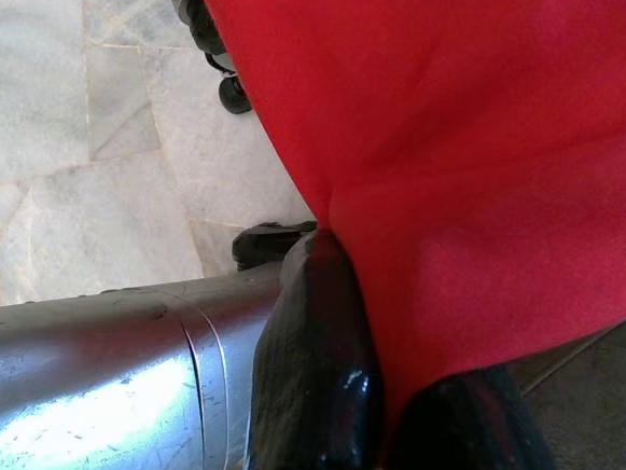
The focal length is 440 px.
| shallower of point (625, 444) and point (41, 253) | point (625, 444) |
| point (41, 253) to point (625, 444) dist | 87 cm |
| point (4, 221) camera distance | 79 cm |
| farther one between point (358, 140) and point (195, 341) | point (195, 341) |
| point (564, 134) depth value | 7 cm |
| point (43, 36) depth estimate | 78 cm |
